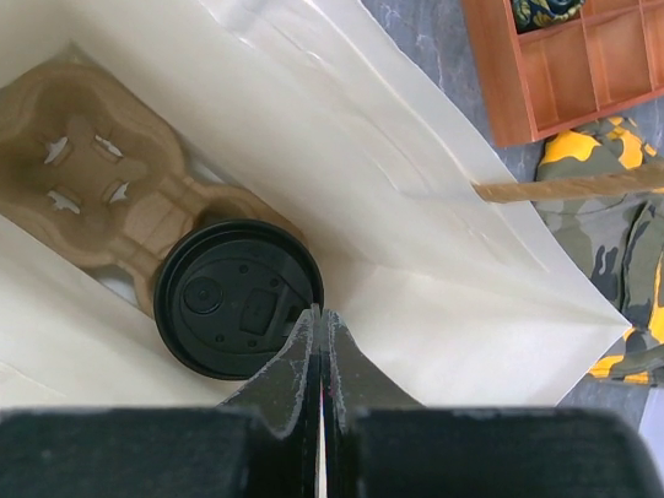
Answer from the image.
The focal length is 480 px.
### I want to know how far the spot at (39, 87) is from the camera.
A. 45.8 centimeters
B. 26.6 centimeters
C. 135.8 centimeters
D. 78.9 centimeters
B

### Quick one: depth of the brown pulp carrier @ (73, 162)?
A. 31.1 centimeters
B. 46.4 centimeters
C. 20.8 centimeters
A

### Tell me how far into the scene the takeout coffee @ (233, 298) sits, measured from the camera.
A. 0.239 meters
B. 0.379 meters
A

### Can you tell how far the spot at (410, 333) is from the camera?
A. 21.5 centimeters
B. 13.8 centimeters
A

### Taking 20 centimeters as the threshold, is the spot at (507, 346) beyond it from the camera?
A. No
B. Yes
A

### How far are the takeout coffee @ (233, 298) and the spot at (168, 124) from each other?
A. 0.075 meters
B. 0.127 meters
B

